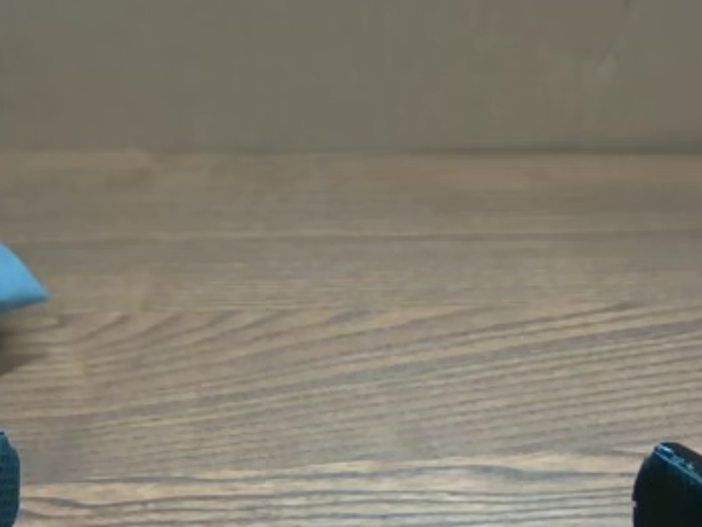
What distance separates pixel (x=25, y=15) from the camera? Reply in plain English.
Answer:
Looks like 50.6 centimetres.
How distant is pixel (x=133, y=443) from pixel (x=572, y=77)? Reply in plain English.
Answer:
Roughly 51.4 centimetres in a straight line.
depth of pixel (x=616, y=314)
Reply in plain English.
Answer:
Looks like 43.2 centimetres.
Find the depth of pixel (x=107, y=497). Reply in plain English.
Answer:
Looks like 28.4 centimetres.
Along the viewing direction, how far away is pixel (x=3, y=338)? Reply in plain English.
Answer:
It's roughly 36.3 centimetres from the lens.
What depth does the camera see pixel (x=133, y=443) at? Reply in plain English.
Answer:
Roughly 31.0 centimetres.
